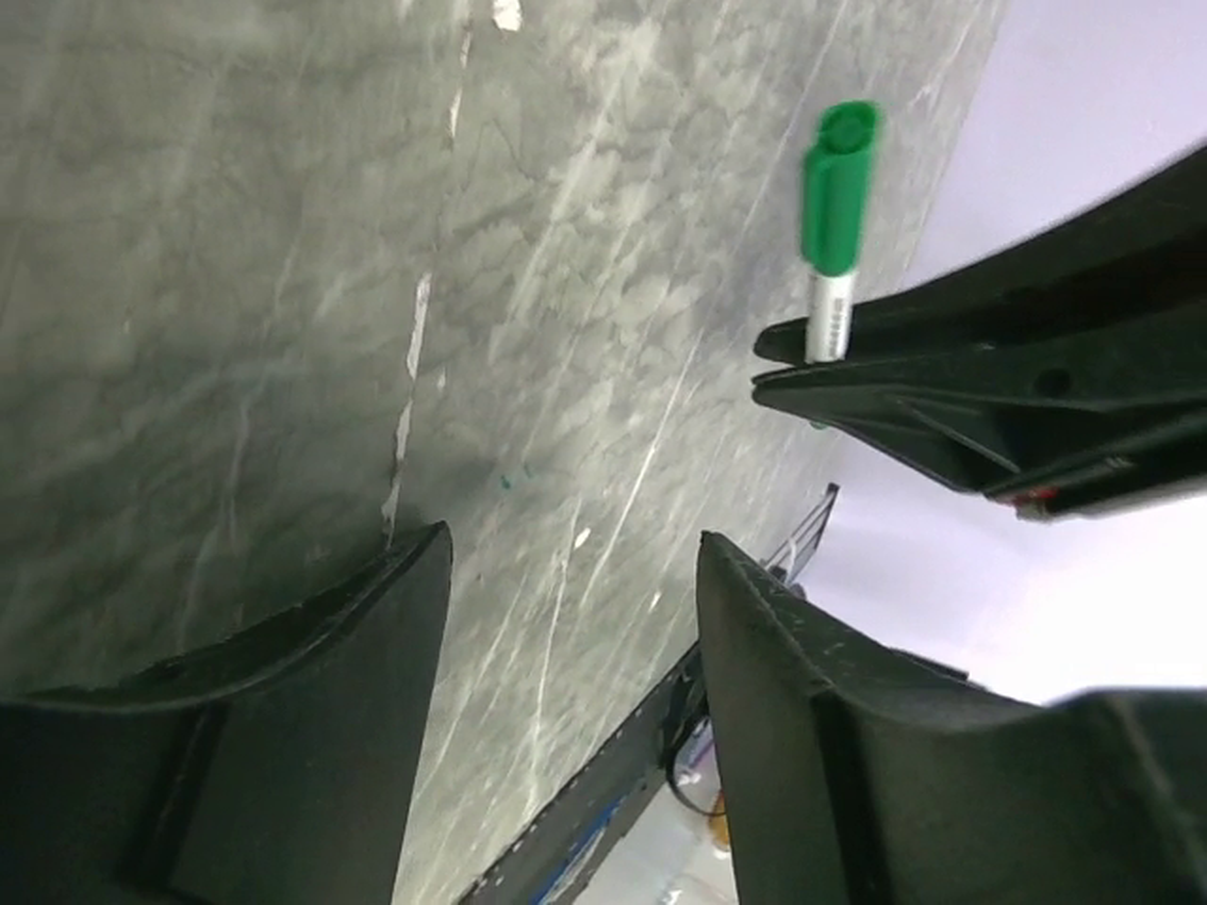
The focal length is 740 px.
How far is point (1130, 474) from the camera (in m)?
0.195
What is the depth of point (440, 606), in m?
0.140
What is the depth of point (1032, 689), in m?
0.701
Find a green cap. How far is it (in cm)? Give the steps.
Position in the image: (836, 180)
Opposite edges: (802, 182), (866, 192)
Span in the image = √((866 - 802)² + (192 - 182)²) = 65 px
Real span ≈ 1.2 cm
Distance from the camera = focal length · real span / span in the image = 740 · 1.2 / 65 = 13.7 cm
